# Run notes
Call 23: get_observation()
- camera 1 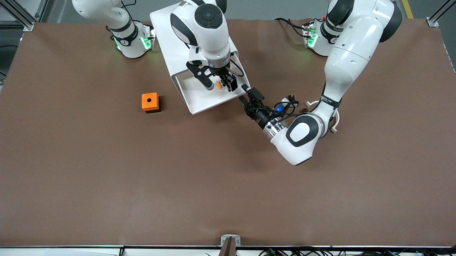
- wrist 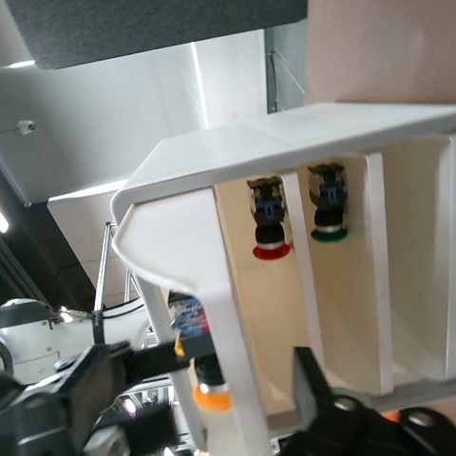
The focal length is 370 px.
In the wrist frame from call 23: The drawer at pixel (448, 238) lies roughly 271 millimeters from the fingertips.
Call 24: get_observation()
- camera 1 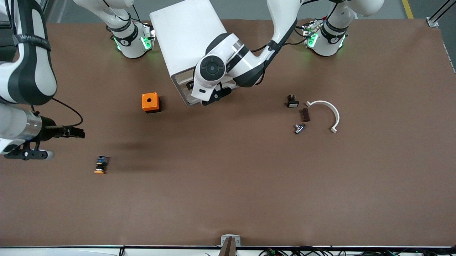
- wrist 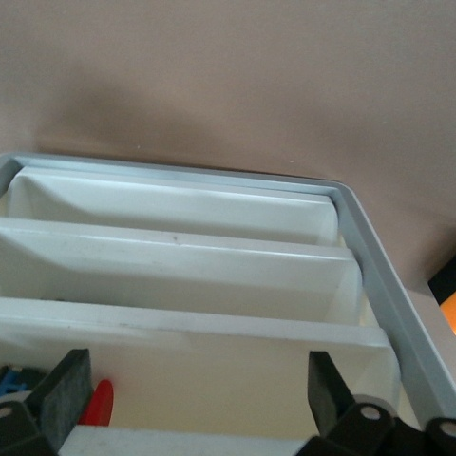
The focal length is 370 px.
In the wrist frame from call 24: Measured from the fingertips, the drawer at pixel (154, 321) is 39 millimeters away.
